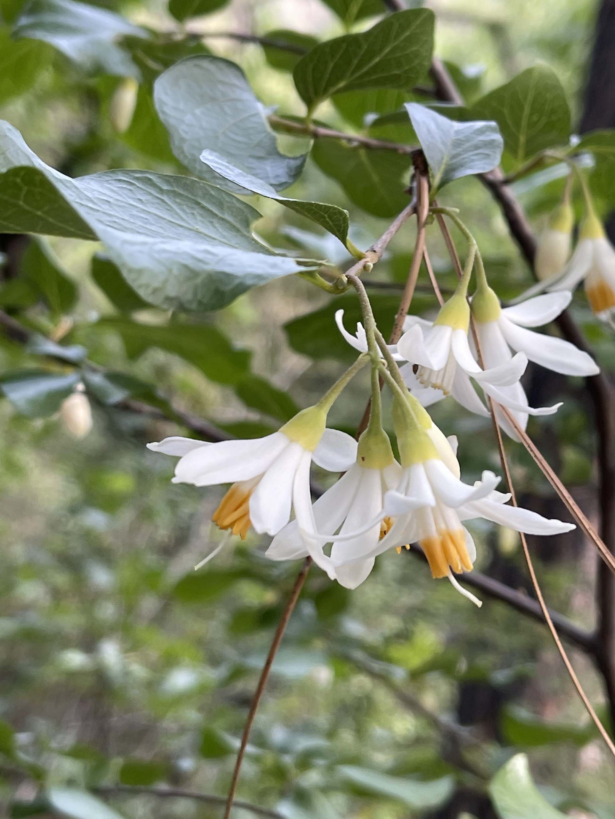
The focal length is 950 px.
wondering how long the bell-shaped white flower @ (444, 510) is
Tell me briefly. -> around 0.026 meters
